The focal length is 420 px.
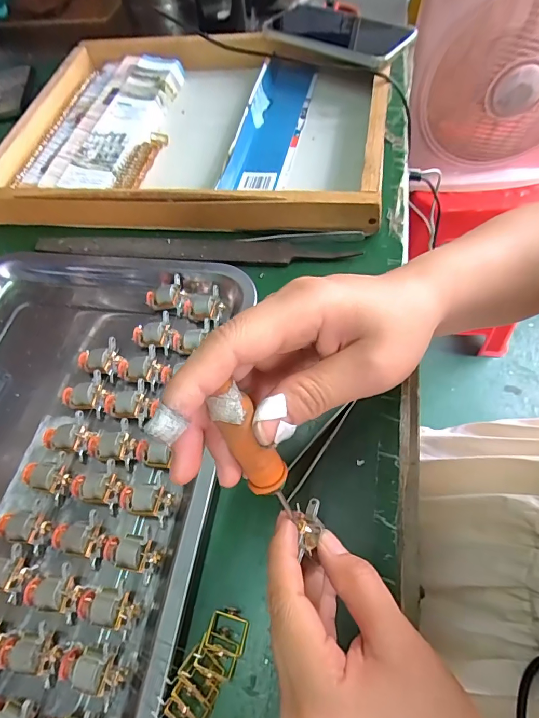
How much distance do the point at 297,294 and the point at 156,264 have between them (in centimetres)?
23.0

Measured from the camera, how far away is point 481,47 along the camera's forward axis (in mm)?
654

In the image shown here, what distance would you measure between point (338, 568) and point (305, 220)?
27.2 cm

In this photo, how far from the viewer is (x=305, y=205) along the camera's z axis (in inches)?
13.68

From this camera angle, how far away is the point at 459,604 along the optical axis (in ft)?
1.208

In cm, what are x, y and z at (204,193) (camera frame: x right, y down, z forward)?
(-5.7, -14.4, 36.1)

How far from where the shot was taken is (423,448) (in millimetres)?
494

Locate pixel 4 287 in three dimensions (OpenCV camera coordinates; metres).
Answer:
(-0.238, -0.065, 0.369)

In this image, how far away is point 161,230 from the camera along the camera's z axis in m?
0.397

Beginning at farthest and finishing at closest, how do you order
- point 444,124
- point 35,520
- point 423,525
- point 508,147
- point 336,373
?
point 444,124 → point 508,147 → point 423,525 → point 35,520 → point 336,373

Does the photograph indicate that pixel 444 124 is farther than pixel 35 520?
Yes

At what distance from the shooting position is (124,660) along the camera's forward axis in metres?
0.228

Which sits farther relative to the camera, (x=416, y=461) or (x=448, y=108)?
(x=448, y=108)

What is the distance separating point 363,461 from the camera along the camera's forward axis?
268 millimetres

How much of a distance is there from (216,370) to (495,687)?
363mm

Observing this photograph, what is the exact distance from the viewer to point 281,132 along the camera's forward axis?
18.50 inches

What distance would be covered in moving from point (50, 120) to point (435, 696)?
0.622m

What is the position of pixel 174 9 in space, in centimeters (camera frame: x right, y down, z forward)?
(-15.2, -56.0, 66.1)

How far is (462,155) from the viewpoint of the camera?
2.535 ft

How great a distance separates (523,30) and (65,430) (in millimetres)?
802

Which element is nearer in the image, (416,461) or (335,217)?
(416,461)

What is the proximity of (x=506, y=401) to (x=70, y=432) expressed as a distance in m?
1.106

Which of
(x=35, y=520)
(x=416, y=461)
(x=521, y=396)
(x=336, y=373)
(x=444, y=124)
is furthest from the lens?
(x=521, y=396)
